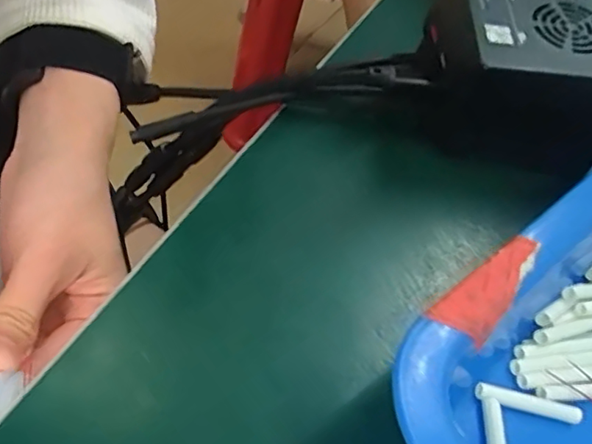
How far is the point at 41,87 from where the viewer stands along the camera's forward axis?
0.244 m

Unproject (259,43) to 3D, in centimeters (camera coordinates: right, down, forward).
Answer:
(-8.2, -32.8, 112.1)

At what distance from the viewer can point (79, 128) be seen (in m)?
0.238

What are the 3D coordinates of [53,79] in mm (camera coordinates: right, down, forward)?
(-109, -62, 244)

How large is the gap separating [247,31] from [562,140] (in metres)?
0.960

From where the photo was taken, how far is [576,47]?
0.801 feet

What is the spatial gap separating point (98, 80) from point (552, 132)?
7.71 inches

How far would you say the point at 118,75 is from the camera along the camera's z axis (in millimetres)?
258

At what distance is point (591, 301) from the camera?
0.679 ft

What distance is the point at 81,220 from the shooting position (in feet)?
0.711

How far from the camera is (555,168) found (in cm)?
27.3

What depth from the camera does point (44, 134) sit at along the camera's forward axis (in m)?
0.232

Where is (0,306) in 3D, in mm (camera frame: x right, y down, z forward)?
(-111, 31, 190)

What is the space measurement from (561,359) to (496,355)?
0.061 ft

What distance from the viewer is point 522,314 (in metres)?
0.200
